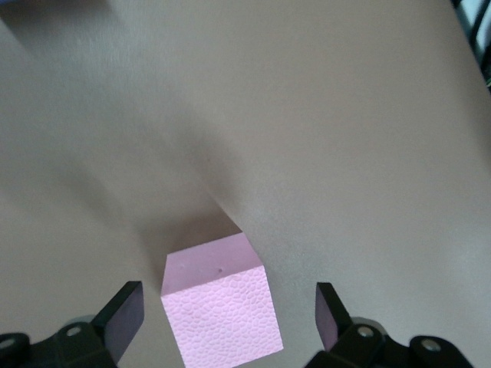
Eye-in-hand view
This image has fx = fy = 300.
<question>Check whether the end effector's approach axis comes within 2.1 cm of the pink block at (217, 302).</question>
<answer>Yes.</answer>
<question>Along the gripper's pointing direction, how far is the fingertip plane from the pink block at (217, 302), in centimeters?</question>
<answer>Estimated 0.7 cm.</answer>
